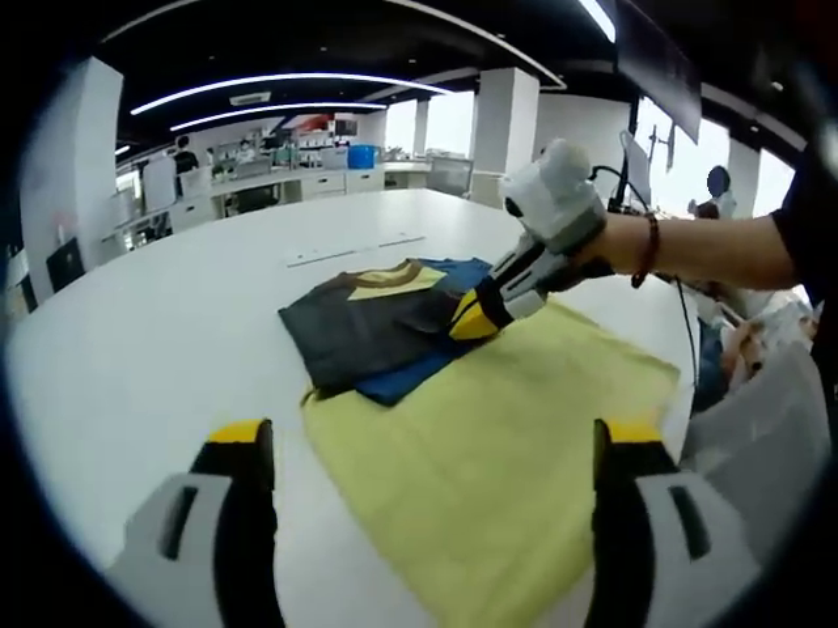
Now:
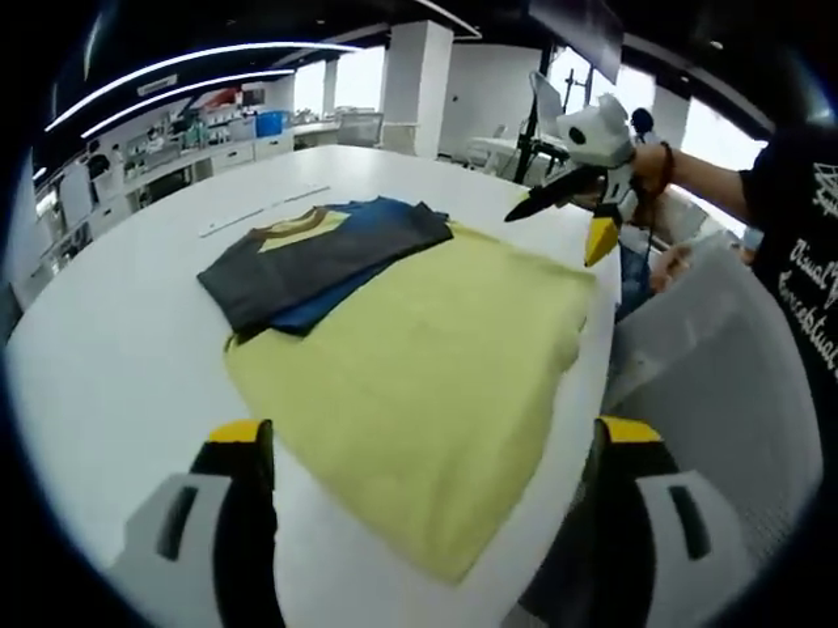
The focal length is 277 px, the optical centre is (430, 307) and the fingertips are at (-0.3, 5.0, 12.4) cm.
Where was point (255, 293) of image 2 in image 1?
[343, 349]
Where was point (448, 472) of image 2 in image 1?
[503, 570]
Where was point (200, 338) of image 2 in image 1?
[276, 384]
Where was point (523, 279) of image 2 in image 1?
[607, 367]
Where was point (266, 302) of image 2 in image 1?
[354, 362]
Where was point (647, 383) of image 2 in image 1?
[712, 471]
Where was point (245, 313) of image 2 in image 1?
[330, 371]
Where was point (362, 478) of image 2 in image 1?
[425, 562]
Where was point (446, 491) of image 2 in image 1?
[498, 588]
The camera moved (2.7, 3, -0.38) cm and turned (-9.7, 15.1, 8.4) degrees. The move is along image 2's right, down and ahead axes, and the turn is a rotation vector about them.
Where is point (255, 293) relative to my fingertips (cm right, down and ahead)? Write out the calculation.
In image 1: (343, 349)
Lens distortion: too large to triangulate
Estimated depth ≈ 23.8 cm
Right of the camera ≈ -17.6 cm
Down from the camera ≈ -1.4 cm
From the fingertips = (right, down, depth) − fingertips = (-17.6, -1.4, 23.8) − (-0.3, 5.0, 12.4) = (-17.3, -6.4, 11.4) cm
Between the fingers? no
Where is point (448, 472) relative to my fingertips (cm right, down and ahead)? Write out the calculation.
In image 1: (503, 570)
Lens distortion: too large to triangulate
Estimated depth ≈ 14.7 cm
Right of the camera ≈ 1.1 cm
Down from the camera ≈ 10.1 cm
From the fingertips = (right, down, depth) − fingertips = (1.1, 10.1, 14.7) − (-0.3, 5.0, 12.4) = (1.4, 5.1, 2.3) cm
Between the fingers? no
